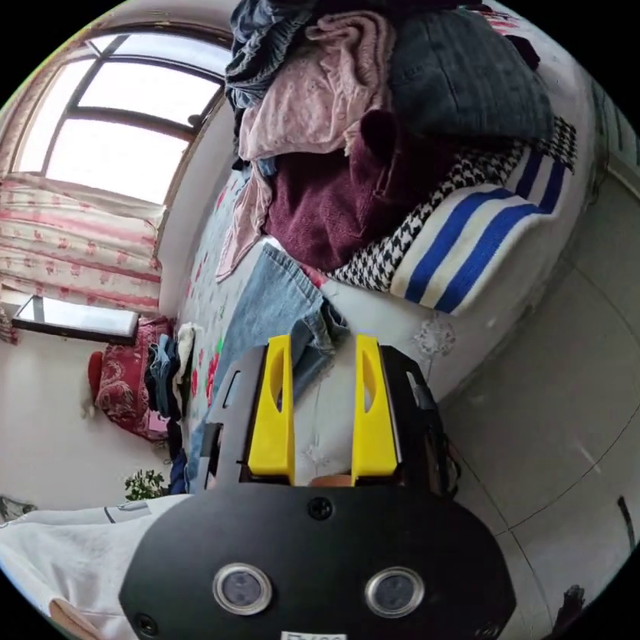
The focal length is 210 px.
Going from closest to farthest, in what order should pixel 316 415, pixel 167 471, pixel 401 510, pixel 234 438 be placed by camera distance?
pixel 401 510 < pixel 234 438 < pixel 316 415 < pixel 167 471

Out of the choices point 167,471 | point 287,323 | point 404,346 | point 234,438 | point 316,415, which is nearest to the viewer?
point 234,438

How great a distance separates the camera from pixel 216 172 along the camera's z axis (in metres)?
1.47

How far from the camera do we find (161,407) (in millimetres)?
895

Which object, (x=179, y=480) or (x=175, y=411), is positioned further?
(x=175, y=411)

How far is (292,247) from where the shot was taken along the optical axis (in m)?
0.32

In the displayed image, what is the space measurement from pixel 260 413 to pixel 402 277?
138 millimetres

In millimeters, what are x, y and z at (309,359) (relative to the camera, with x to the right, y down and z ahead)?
(-13, 48, 260)

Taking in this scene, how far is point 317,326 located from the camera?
0.780 ft

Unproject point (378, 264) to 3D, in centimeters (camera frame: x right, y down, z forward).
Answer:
(4.9, -4.8, 17.7)

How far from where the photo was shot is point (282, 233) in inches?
14.14

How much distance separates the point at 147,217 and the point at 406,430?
2347mm

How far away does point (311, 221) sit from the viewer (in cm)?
26.8

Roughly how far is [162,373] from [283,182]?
1.01 meters

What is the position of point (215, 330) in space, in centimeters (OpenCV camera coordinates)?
(-34.7, 3.1, 66.7)

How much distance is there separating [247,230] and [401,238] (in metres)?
0.52

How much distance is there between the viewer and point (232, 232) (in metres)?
0.71

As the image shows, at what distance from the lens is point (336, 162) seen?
0.23 metres

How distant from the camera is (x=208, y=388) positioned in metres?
0.63

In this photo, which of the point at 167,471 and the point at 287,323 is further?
the point at 167,471

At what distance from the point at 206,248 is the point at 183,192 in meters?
0.75

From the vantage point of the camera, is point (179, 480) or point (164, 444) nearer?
point (179, 480)

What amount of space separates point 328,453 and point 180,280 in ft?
7.36
